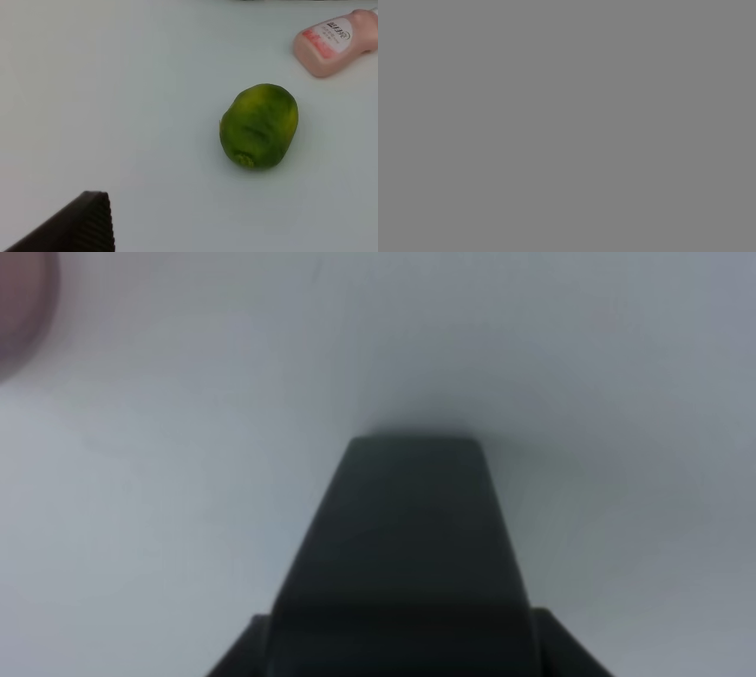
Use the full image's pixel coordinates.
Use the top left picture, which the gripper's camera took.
### The green fruit seen at [258, 124] width?
Roughly 0.057 metres.

### How much distance separates the camera from the green fruit seen at [258, 124]?
Roughly 0.358 metres.

